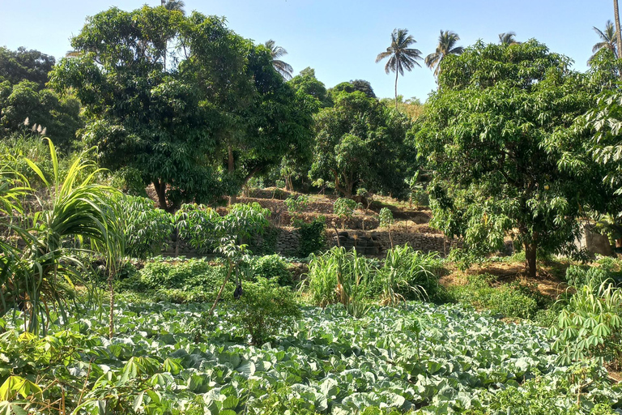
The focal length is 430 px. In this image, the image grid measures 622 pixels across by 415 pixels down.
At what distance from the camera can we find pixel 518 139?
23.6 ft

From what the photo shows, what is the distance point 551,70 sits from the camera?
793 cm

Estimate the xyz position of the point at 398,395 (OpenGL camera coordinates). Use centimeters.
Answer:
(59, -126, -288)

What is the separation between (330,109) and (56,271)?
20.0 metres

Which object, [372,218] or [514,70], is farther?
[372,218]

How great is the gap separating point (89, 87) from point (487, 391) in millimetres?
11384

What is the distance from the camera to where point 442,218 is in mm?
8766

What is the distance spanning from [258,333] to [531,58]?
26.8ft

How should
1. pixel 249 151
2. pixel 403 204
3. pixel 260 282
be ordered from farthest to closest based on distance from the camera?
pixel 403 204, pixel 249 151, pixel 260 282

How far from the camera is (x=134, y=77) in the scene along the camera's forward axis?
11094 mm

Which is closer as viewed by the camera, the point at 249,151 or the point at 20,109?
the point at 249,151

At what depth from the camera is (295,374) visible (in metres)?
2.99

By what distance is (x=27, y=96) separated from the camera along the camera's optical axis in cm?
1764

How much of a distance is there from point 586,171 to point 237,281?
5565mm

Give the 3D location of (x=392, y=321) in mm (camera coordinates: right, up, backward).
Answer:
(975, -1363, -5105)

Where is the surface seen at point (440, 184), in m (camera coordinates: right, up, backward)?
(2.68, 0.48, -8.80)

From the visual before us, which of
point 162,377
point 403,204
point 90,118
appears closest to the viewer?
point 162,377

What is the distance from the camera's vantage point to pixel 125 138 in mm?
10562

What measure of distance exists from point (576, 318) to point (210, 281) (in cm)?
570

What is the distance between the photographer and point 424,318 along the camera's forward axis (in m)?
5.23

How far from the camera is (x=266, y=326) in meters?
3.90

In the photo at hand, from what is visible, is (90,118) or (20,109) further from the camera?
(20,109)

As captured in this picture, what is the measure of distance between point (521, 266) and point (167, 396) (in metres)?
9.87
